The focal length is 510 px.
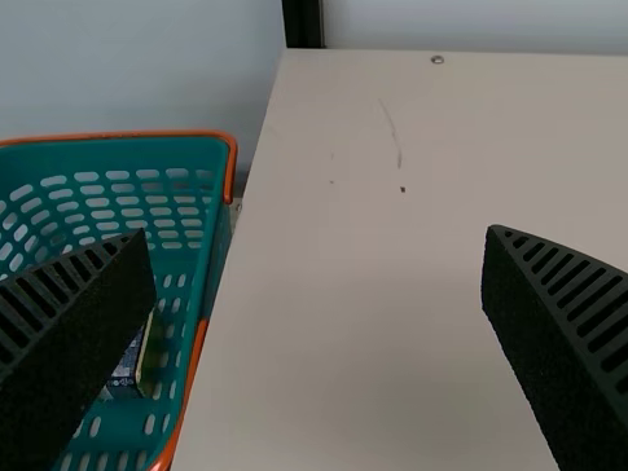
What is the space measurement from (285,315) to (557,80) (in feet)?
1.237

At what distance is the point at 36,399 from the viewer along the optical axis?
0.291 ft

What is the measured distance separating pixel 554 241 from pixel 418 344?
13.8cm

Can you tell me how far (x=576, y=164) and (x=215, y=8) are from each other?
0.431 m

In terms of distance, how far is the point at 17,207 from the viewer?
567 mm

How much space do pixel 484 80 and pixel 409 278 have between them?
26.7 centimetres

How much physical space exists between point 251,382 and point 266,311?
0.050 meters

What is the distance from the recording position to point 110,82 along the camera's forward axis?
2.225 ft

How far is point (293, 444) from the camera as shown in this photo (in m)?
0.280

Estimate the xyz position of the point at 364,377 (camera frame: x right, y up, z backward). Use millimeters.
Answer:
(31, -86, -303)

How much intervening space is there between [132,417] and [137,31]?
44.4cm

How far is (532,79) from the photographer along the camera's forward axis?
0.500 meters

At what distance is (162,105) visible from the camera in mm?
699

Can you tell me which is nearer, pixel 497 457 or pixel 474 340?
pixel 497 457

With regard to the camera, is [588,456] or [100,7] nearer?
[588,456]

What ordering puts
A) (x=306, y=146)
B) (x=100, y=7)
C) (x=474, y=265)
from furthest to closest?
(x=100, y=7) → (x=306, y=146) → (x=474, y=265)

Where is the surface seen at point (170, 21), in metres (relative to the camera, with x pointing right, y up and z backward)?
(-0.169, 0.253, -0.607)

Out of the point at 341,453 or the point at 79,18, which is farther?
the point at 79,18

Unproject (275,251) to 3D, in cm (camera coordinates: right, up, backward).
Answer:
(-2.8, -1.2, -37.2)

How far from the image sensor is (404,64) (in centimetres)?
53.2

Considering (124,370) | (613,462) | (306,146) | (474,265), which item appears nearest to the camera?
(613,462)

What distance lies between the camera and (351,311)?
33.4cm

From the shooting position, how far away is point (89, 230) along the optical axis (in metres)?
0.638
